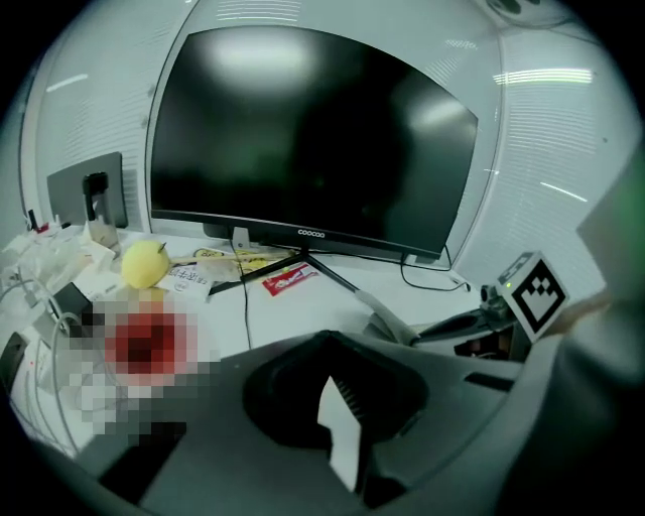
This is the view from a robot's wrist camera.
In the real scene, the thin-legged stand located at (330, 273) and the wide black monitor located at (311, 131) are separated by 0.264 m, point to point.
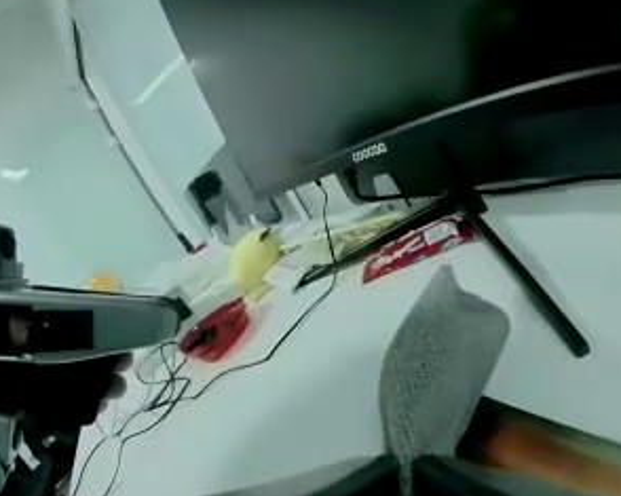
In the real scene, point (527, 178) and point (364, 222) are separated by 0.205 m, point to point.
